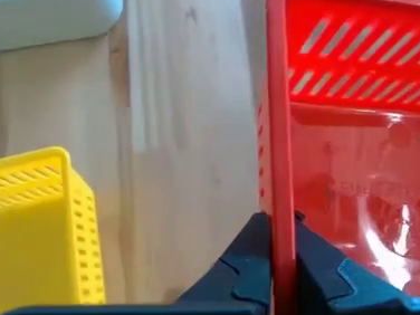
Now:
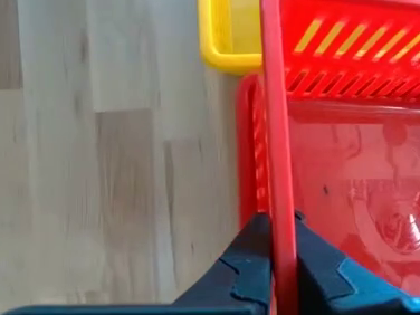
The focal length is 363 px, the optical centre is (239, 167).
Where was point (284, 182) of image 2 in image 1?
moved
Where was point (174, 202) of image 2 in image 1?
out of view
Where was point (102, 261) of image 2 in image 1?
out of view
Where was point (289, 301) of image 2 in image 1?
on the gripper
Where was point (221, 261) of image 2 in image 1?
on the gripper
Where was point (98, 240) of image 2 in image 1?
out of view
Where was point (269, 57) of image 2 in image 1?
moved
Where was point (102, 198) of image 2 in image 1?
out of view
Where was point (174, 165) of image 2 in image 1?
out of view
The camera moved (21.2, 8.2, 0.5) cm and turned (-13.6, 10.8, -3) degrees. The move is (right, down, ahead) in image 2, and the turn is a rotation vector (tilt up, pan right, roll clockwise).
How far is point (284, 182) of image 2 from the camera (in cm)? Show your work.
Same point in image 1: it moved, so can't triangulate
Estimated depth ≈ 8.5 cm
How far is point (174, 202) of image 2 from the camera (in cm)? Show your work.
Same point in image 1: out of view, so can't triangulate
Estimated depth ≈ 24.9 cm
